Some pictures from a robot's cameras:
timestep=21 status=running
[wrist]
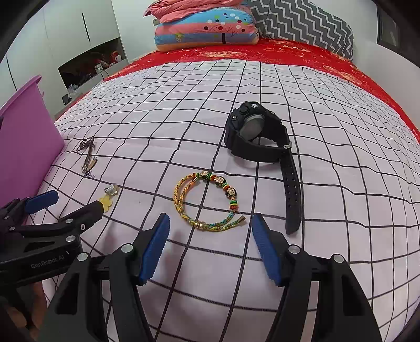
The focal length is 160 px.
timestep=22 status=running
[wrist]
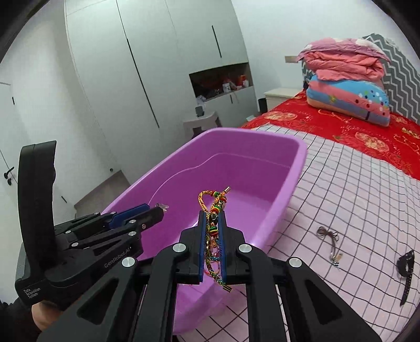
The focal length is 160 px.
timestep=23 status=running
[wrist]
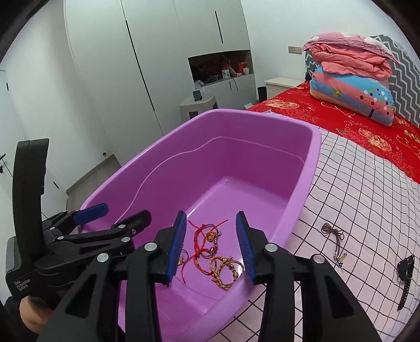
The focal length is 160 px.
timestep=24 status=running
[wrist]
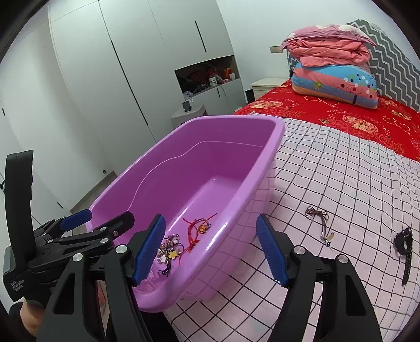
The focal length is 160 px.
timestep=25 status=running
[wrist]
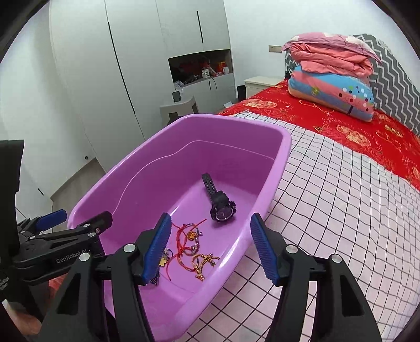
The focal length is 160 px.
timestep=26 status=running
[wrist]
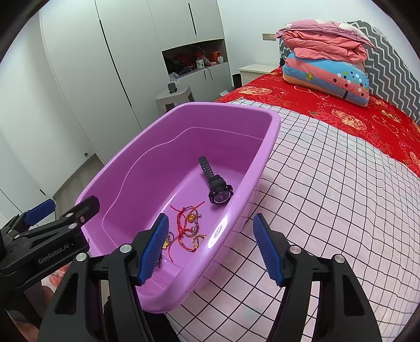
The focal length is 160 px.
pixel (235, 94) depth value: 82.1 centimetres.
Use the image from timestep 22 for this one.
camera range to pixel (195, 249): 7.6 centimetres.
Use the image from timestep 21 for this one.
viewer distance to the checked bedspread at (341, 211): 11.5 centimetres.
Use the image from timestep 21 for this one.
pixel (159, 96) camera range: 29.4 centimetres.
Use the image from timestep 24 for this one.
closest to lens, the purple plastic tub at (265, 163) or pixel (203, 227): The purple plastic tub at (265, 163).
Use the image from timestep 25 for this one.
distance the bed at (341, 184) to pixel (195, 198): 44.0 centimetres.
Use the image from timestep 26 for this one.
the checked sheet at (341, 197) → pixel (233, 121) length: 34.2 centimetres.
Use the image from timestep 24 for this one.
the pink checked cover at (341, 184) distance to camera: 33.0 centimetres.
